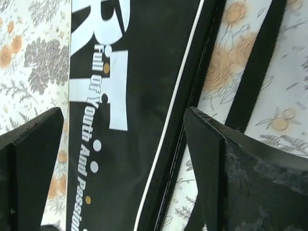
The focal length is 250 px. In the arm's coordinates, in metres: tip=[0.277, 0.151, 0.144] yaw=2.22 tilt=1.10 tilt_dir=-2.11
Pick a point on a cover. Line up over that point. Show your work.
Cover: at (155, 20)
Spot straight below the gripper: (200, 111)
Gap right in the image ≈ -0.027 m
Gap up in the image ≈ 0.088 m
Image right, in the arm's axes = (cos(yaw), sin(yaw)) = (cos(2.22), sin(2.22)) = (-0.605, 0.797)
Image up, in the arm's axes = (-sin(yaw), cos(yaw)) = (-0.797, -0.605)
Move = gap right × image right + gap up × image up = -0.027 × (-0.605, 0.797) + 0.088 × (-0.797, -0.605) = (-0.054, -0.075) m
New position = tip + move = (0.277, 0.151) + (-0.054, -0.075) = (0.223, 0.076) m
Length of the move = √((-0.054)² + (-0.075)²) = 0.092 m
Lined up to begin with (within 0.02 m)? 0.092 ≥ 0.02, so no
